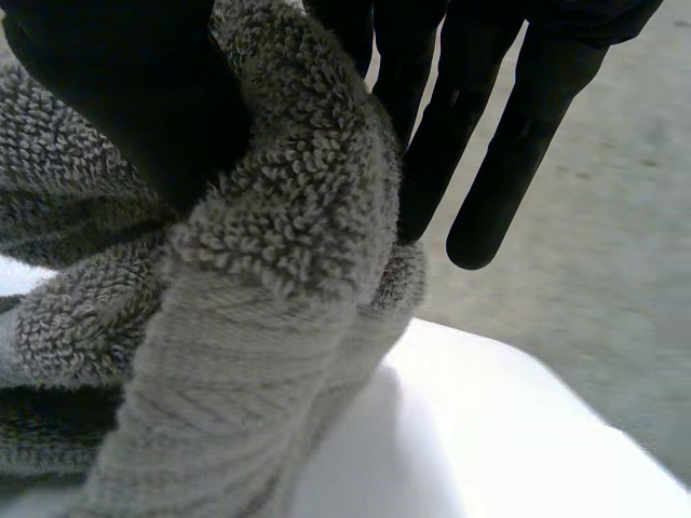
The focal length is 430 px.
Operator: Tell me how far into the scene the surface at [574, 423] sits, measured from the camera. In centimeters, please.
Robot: Roughly 32.1 centimetres.
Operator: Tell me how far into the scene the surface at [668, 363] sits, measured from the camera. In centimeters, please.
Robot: Roughly 51.0 centimetres.
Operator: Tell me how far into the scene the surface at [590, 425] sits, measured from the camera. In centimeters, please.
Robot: Roughly 32.5 centimetres.
